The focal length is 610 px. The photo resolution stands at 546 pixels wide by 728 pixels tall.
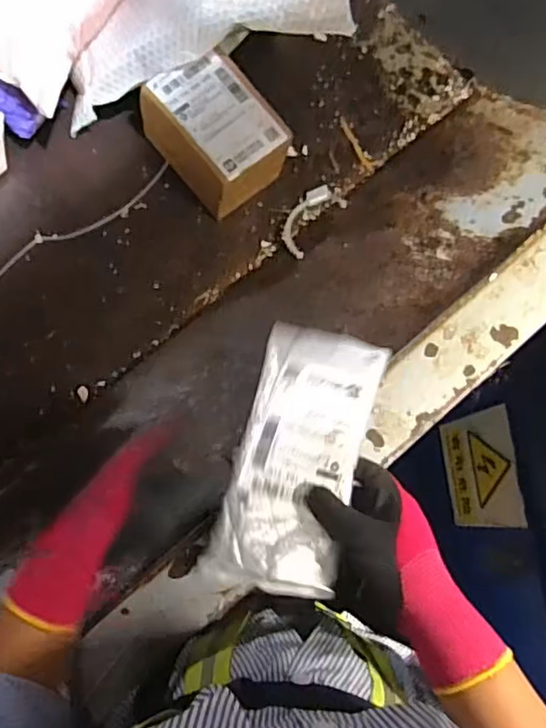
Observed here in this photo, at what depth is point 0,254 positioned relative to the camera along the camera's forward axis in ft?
2.04

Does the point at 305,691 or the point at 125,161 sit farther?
the point at 125,161

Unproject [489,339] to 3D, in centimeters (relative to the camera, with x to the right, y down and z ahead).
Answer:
(19.7, -2.1, 58.0)

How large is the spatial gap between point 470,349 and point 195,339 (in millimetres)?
264

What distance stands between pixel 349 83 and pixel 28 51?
13.98 inches

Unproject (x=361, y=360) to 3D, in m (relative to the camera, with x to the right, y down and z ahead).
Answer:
(0.073, -0.002, 0.522)

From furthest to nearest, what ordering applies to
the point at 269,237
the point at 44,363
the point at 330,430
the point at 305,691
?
the point at 269,237
the point at 44,363
the point at 330,430
the point at 305,691

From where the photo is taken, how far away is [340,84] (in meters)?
0.73

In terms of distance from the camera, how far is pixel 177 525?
1.416 ft

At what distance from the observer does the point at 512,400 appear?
29.30 inches

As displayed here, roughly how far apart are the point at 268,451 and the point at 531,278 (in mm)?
311

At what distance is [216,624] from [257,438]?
6.16 inches

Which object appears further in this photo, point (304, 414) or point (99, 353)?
point (99, 353)

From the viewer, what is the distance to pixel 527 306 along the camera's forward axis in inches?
23.48

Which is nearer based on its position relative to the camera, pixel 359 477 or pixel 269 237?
pixel 359 477

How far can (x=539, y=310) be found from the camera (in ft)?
1.96

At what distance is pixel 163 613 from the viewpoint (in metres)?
0.48

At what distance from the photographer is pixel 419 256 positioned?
61.9 centimetres

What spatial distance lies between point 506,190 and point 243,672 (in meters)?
0.52

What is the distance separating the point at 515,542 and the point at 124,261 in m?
0.57

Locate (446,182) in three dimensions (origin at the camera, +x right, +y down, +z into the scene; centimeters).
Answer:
(17.9, -18.8, 66.6)

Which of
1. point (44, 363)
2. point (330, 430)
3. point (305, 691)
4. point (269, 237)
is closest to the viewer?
point (305, 691)

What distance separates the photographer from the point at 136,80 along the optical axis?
0.62 m
